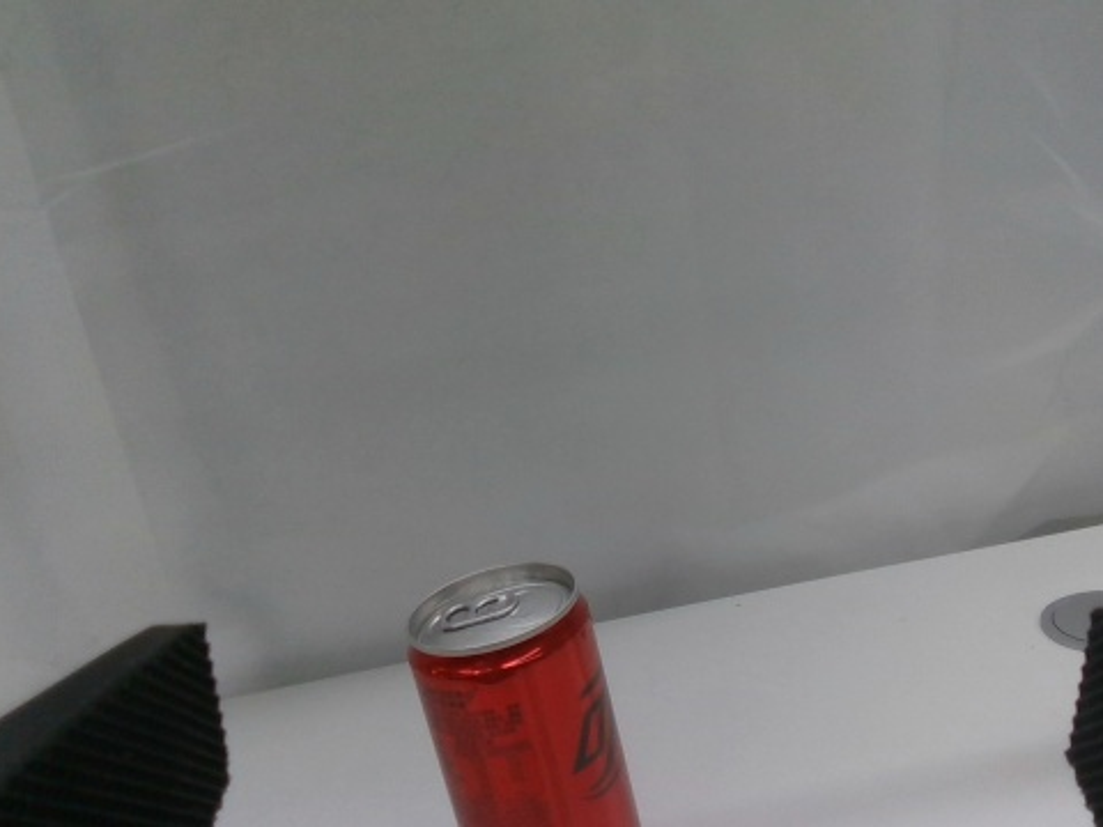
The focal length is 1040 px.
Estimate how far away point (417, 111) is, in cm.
54.9
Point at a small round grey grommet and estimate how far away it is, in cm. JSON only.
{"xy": [1069, 616], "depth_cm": 52.2}
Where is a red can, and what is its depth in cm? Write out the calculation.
Position in the image: (520, 710)
Edges: (429, 729), (608, 687)
Size in the image = √((608 − 429)² + (729 − 687)²) = 184 px
Actual size ≈ 5.5 cm
Depth = focal length × actual size / size in the image = 1040 × 5.5 / 184 = 31.1 cm
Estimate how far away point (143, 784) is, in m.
0.102
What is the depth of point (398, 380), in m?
0.590
